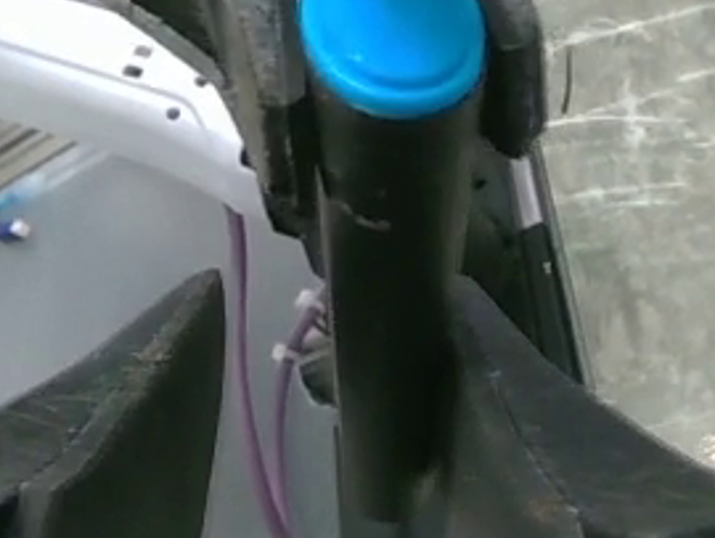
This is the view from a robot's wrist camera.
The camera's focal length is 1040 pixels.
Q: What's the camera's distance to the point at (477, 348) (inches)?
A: 4.4
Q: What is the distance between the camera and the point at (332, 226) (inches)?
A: 4.1
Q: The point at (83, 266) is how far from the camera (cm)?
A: 74.6
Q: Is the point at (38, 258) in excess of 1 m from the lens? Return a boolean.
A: False
